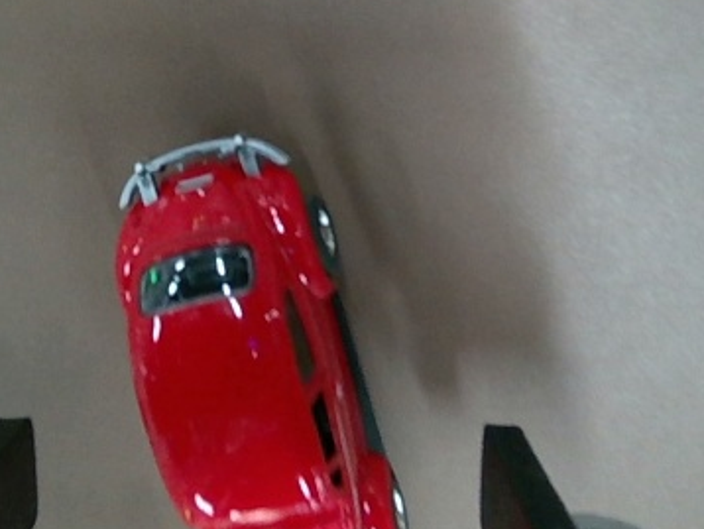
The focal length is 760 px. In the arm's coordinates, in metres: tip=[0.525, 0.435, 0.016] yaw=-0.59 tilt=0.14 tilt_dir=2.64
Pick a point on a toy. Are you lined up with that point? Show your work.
Toy: at (256, 408)
Going straight down, the gripper lands at: (265, 443)
Gap right in the image: about 0.002 m
Gap up in the image: about 0.016 m
Image right, in the arm's axes = (cos(yaw), sin(yaw)) = (cos(-0.59), sin(-0.59)) = (0.831, -0.556)
Image up, in the arm's axes = (-sin(yaw), cos(yaw)) = (0.556, 0.831)
Move = gap right * image right + gap up * image up = 0.002 * (0.831, -0.556) + 0.016 * (0.556, 0.831) = (0.011, 0.012) m
Goal = tip + move = (0.525, 0.435) + (0.011, 0.012) = (0.536, 0.447) m
Length of the move = sqrt(0.011^2 + 0.012^2) = 0.016 m
Lined up (within 0.02 m)? 0.016 < 0.02, so yes
